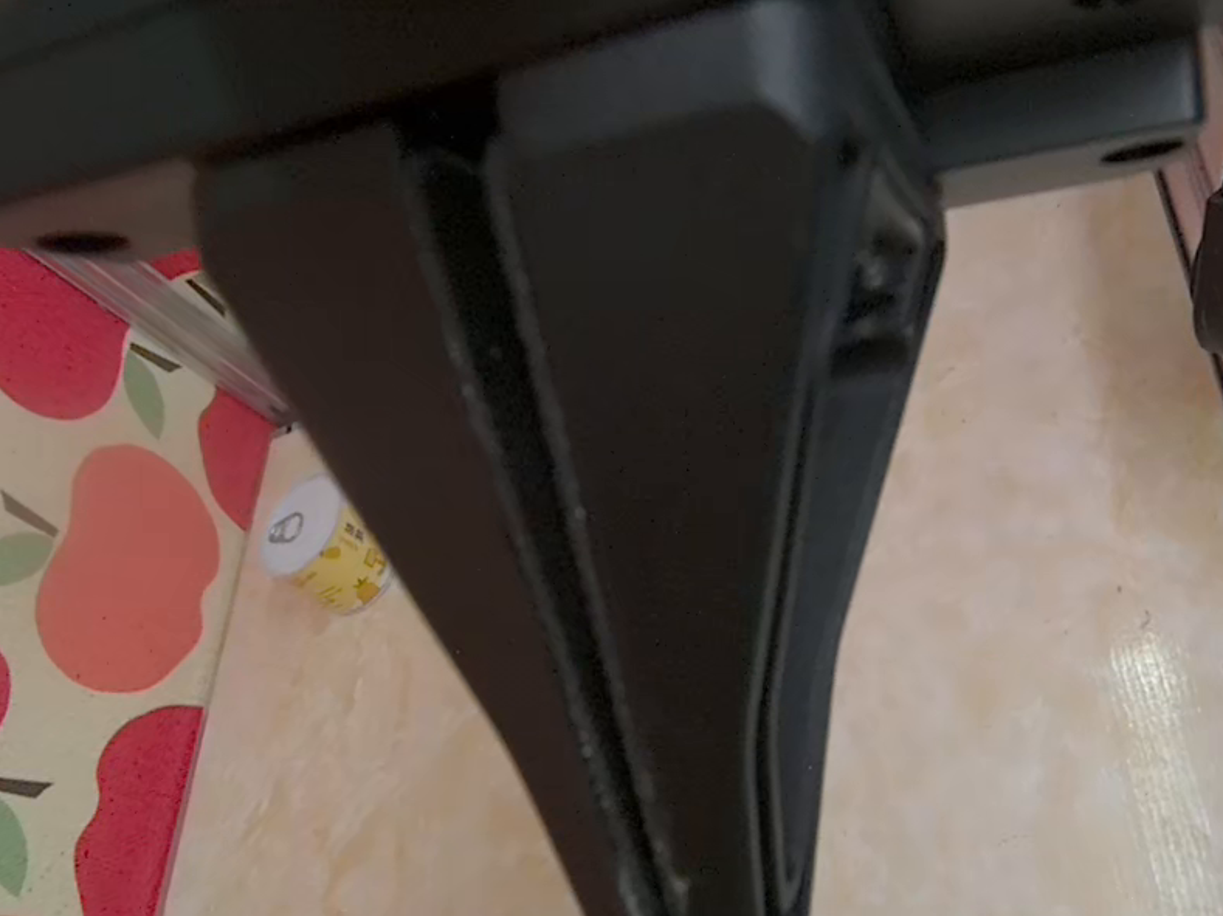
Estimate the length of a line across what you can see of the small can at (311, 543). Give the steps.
Real span ≈ 9.0 cm
Edges: (282, 499), (356, 609)
Span in the image = √((356 − 282)² + (609 − 499)²) = 133 px
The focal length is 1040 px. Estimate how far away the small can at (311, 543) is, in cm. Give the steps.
Depth = focal length × real span ÷ span in the image = 1040 × 9.0 ÷ 133 = 70.4 cm
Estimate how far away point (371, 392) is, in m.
0.08
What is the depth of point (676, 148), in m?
0.06
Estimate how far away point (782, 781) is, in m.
0.09
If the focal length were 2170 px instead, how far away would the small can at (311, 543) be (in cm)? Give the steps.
Depth = focal length × real span ÷ span in the image = 2170 × 9.0 ÷ 133 = 146.8 cm
